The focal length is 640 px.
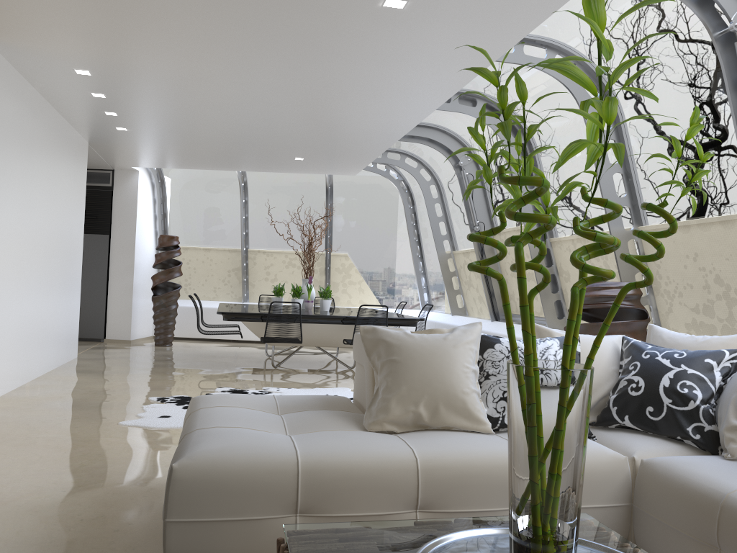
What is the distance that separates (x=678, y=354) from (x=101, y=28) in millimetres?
4344

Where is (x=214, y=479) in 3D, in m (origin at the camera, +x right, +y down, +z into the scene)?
(-0.54, 0.72, 2.26)

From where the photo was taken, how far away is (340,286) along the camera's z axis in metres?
12.0

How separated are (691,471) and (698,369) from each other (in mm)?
648

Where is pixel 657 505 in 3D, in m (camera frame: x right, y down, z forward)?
(1.12, 0.89, 2.47)

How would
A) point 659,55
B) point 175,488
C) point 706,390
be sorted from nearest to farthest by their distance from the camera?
point 175,488
point 706,390
point 659,55

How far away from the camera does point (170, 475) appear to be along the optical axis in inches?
88.2

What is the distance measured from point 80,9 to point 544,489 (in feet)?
14.3

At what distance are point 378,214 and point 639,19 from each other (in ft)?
23.8

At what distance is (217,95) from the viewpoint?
618 centimetres

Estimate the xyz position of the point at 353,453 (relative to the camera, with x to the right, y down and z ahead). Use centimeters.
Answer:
(-6, 68, 244)

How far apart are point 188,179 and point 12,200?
19.4 feet

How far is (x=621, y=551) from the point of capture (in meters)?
1.69

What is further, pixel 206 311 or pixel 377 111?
pixel 206 311

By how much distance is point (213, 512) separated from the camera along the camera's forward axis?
2251mm

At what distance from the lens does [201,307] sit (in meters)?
9.16

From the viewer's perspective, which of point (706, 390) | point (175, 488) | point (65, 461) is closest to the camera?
point (175, 488)

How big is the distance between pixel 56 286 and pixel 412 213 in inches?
244

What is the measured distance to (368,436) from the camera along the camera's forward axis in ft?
8.71

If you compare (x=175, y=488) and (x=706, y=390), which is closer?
(x=175, y=488)

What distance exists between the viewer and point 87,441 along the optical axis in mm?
4266

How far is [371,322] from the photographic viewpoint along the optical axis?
770 cm

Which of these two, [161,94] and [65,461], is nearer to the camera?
[65,461]
